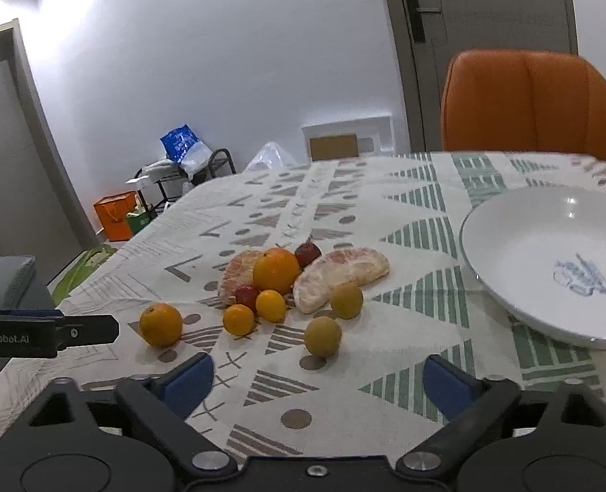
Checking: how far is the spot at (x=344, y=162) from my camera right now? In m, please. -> 0.57 m or so.
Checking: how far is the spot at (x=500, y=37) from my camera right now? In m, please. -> 1.24 m or so.
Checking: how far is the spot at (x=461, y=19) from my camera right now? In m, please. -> 1.26 m or so.
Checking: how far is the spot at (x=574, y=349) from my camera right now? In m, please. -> 0.18 m or so.
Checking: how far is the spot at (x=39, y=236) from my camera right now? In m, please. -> 2.15 m or so.
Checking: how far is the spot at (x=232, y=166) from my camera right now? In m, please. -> 2.01 m or so.
